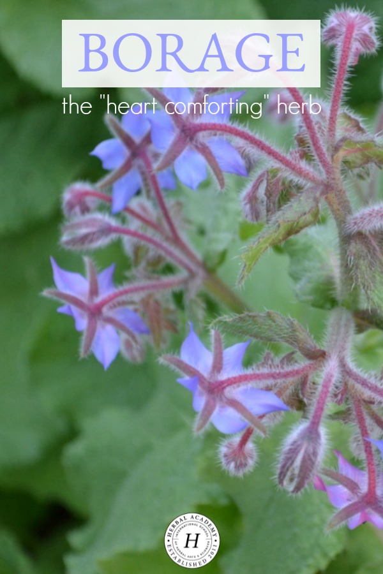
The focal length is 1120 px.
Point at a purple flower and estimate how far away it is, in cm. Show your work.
Position in the image: (215, 388)
Edges: (183, 343), (258, 427)
Span in the image = √((258 − 183)² + (427 − 343)²) = 113 px
Actual span ≈ 2.2 cm
Distance = focal length × actual span / span in the image = 1120 × 2.2 / 113 = 21.8 cm
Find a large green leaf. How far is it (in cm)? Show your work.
Position in the image: (271, 330)
Edges: (217, 319), (323, 351)
Span in the image = √((323 − 217)² + (351 − 319)²) = 111 px
Actual span ≈ 2.2 cm
Distance = focal length × actual span / span in the image = 1120 × 2.2 / 111 = 22.2 cm
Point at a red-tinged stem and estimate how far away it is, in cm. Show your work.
Position in the image: (262, 148)
Edges: (195, 123), (323, 182)
Span in the image = √((323 − 195)² + (182 − 123)²) = 141 px
Actual span ≈ 2.8 cm
Distance = focal length × actual span / span in the image = 1120 × 2.8 / 141 = 22.2 cm
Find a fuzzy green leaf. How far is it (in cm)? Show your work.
Position in the image: (281, 228)
Edges: (239, 279), (316, 196)
Span in the image = √((316 − 239)² + (279 − 196)²) = 113 px
Actual span ≈ 2.2 cm
Distance = focal length × actual span / span in the image = 1120 × 2.2 / 113 = 21.8 cm
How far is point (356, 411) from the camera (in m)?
0.220
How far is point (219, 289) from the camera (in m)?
0.288
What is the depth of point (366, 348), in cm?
29.1
